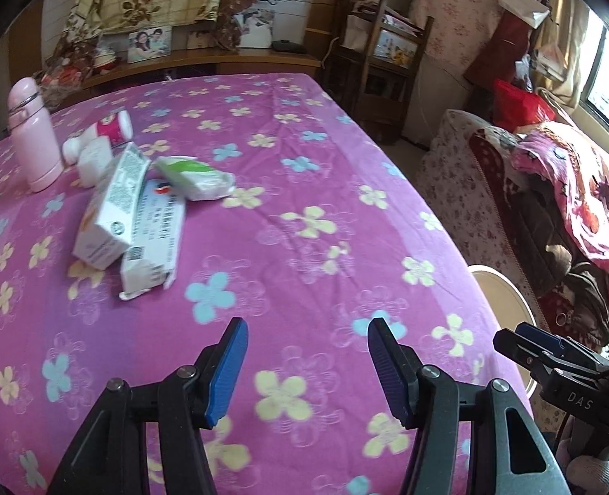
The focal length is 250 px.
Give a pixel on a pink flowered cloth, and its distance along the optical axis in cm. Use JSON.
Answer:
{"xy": [306, 173], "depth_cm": 29.2}

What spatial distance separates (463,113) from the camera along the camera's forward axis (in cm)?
68.9

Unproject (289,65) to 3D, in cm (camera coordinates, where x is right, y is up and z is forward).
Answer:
(-7.9, 98.3, 110.8)

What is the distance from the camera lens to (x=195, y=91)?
1.434ft

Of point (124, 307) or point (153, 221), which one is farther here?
point (153, 221)

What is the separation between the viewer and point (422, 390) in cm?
6.7

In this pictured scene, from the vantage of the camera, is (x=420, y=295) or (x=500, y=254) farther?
(x=500, y=254)

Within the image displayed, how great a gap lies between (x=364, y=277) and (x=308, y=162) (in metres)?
0.171

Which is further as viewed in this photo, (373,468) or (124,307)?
(124,307)

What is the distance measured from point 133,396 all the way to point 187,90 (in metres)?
0.589

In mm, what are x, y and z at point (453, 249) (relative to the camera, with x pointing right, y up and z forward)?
(176, 0, 264)

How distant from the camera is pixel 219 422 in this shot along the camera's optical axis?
12.2cm

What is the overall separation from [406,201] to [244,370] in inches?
10.47

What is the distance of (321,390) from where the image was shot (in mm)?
148

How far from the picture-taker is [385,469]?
0.375ft

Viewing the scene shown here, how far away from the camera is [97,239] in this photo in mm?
139

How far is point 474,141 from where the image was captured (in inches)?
24.11

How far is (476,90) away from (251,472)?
1.800 metres
